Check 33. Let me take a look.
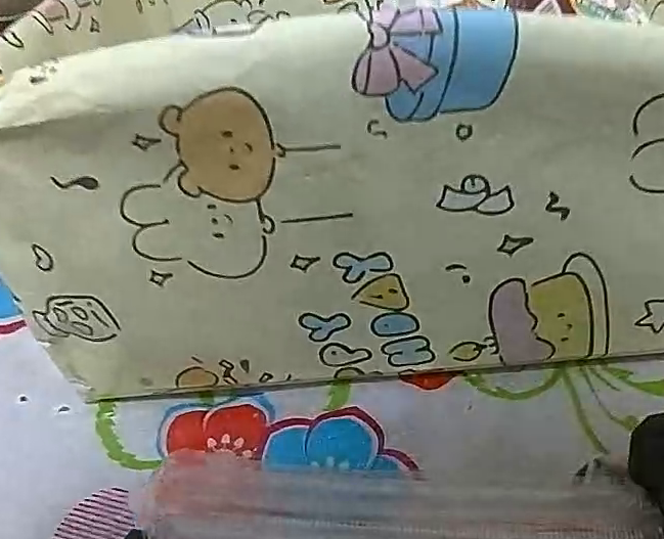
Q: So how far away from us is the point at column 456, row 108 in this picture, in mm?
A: I'd say 111 mm.
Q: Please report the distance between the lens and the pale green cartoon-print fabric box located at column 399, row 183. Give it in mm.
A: Roughly 121 mm from the viewpoint.
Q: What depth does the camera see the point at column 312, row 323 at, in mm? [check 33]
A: The camera is 146 mm from the point at column 312, row 323.
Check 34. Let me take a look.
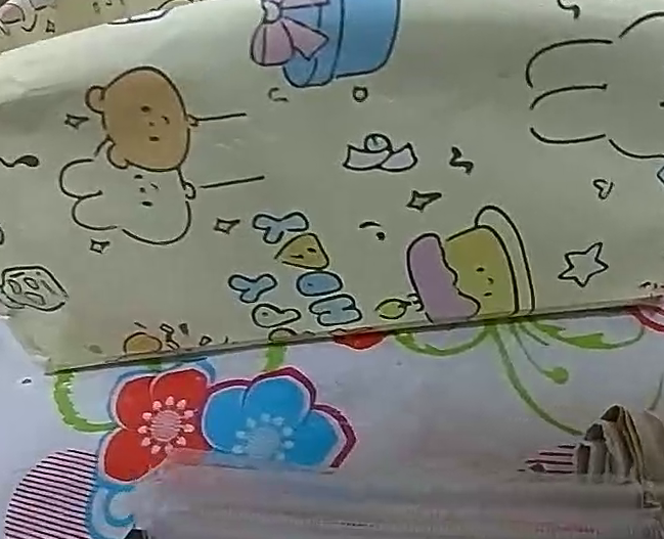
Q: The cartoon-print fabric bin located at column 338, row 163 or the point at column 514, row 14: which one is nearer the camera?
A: The point at column 514, row 14 is nearer.
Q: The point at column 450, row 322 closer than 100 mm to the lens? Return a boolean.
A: false
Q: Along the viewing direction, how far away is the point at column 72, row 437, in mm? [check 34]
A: About 162 mm.
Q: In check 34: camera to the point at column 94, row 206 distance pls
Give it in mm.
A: 136 mm.
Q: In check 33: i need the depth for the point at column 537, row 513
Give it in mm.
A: The point at column 537, row 513 sits about 97 mm away.
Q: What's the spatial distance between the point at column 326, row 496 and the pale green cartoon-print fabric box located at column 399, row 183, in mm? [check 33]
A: Close to 60 mm.
